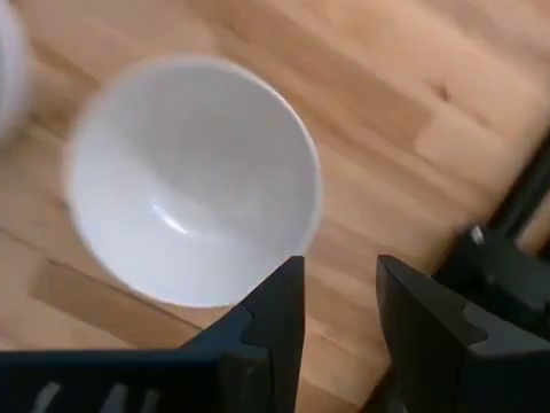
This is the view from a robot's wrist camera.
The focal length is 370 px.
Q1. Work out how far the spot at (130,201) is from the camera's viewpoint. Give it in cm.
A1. Looks like 29.2 centimetres.

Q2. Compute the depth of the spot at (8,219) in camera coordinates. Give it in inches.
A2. The depth is 12.4 inches.

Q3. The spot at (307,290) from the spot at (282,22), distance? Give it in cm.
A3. It's about 21.3 centimetres.

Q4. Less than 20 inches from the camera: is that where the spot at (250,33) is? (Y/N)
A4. Y

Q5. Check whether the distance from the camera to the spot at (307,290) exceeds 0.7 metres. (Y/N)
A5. N

